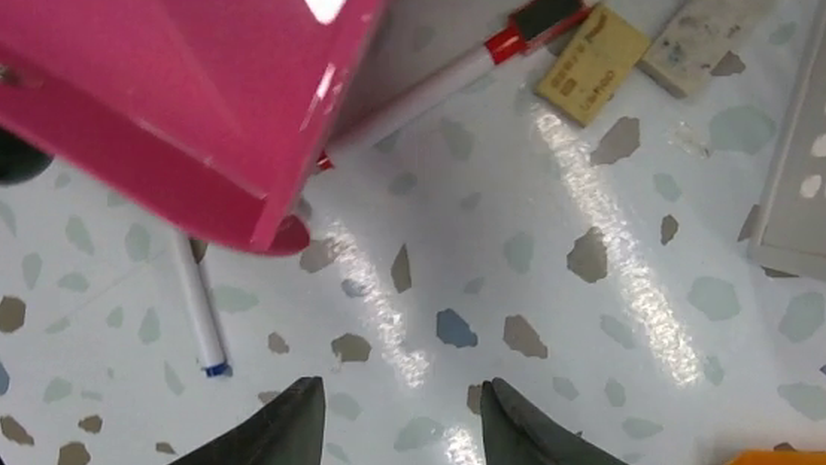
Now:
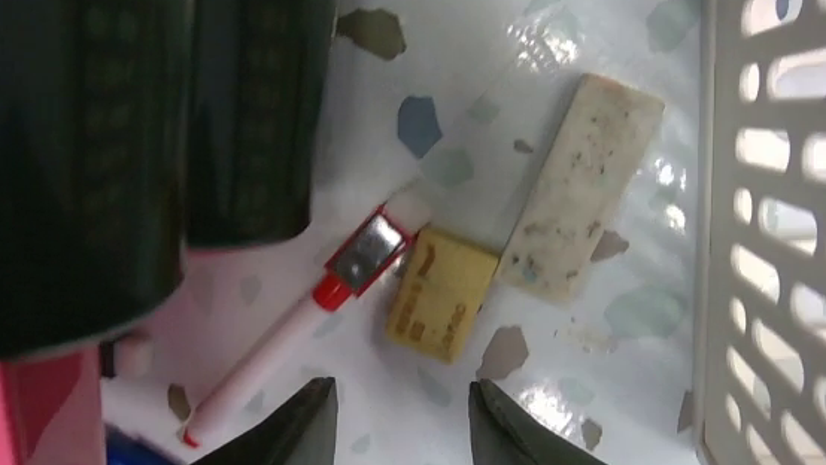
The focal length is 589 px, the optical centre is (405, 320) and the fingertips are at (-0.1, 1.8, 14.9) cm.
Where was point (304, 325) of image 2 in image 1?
[461, 76]
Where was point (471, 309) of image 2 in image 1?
[618, 78]
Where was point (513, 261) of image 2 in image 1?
[663, 45]
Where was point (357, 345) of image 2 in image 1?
[501, 103]
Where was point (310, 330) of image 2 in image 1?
[463, 83]
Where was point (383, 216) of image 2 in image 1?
out of view
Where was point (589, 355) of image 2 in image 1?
[686, 156]
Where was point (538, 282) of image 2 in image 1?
[678, 67]
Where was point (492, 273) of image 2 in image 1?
[643, 53]
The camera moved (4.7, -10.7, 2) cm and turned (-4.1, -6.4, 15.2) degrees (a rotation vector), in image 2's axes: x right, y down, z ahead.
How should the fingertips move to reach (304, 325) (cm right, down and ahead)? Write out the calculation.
Match in image 1: (461, 76)
Lens distortion: small
Corrected for the turn = (461, 76) rotated by (4.1, 6.4, -15.2) degrees = (455, 7)
Shift in y = 7 - 325 = -318 px
Pixels from centre = 7 - 320 = -313 px
Depth = (focal length * move down - pixels from centre * move ahead) / shift = (589 * (-10.7) - (-313) * 2) / (-318) = (-6302.3 - (-626)) / (-318) = -5676.3 / (-318) = 17.9 cm
Right of the camera = (x - centre x) * depth / focal length = (304 - 405) * 17.9 / 589 = -3.1 cm
Down from the camera = (y - centre y) * depth / focal length = (325 - 320) * 17.9 / 589 = 0.2 cm
From the fingertips = (right, down, depth) - fingertips = (-3.1, 0.2, 17.9) - (-0.1, 1.8, 14.9) = (-3.0, -1.6, 3.0) cm
Between the fingers? no
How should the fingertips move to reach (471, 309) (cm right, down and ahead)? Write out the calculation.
Match in image 1: (618, 78)
Lens distortion: small
Corrected for the turn = (618, 78) rotated by (4.1, 6.4, -15.2) degrees = (620, -45)
Shift in y = -45 - 309 = -354 px
Pixels from centre = -45 - 320 = -365 px
Depth = (focal length * move down - pixels from centre * move ahead) / shift = (589 * (-10.7) - (-365) * 2) / (-354) = (-6302.3 - (-730)) / (-354) = -5572.3 / (-354) = 15.7 cm
Right of the camera = (x - centre x) * depth / focal length = (471 - 405) * 15.7 / 589 = 1.8 cm
Down from the camera = (y - centre y) * depth / focal length = (309 - 320) * 15.7 / 589 = -0.3 cm
From the fingertips = (right, down, depth) - fingertips = (1.8, -0.3, 15.7) - (-0.1, 1.8, 14.9) = (1.9, -2.1, 0.8) cm
Between the fingers? no
